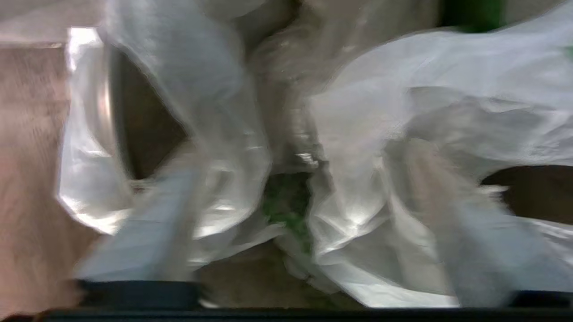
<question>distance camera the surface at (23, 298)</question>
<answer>54.7 cm.</answer>
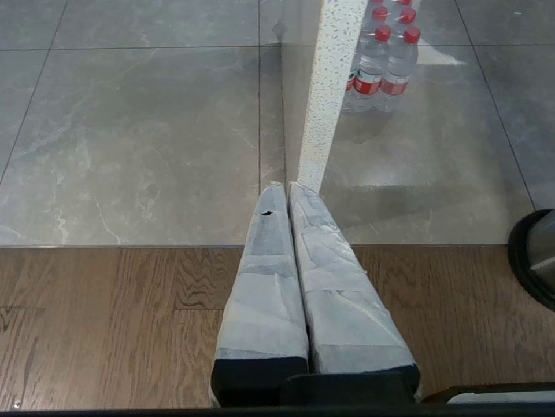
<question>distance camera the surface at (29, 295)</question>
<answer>72.1 cm.</answer>
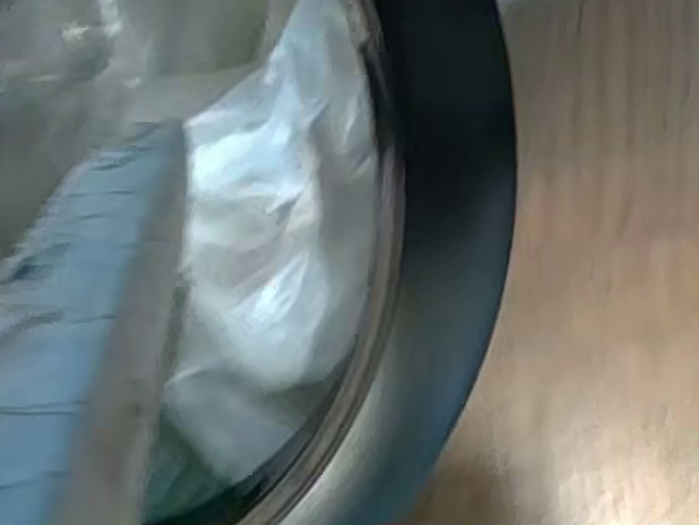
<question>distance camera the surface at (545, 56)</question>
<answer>44.4 cm.</answer>
